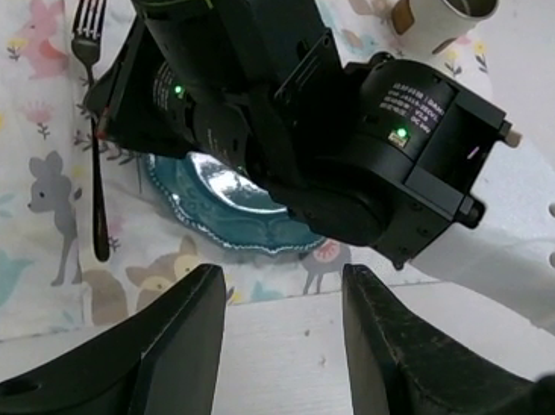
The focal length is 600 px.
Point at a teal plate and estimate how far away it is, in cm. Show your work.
Location: (213, 200)
Opposite edges: (146, 158), (294, 251)
Size in pixels = √((294 - 146)² + (251 - 158)²) = 175 px
True size ≈ 13.7 cm
Depth = focal length × true size / size in pixels = 600 × 13.7 / 175 = 47.0 cm
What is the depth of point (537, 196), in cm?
25.3
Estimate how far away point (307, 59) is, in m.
0.261
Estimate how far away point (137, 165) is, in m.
0.465
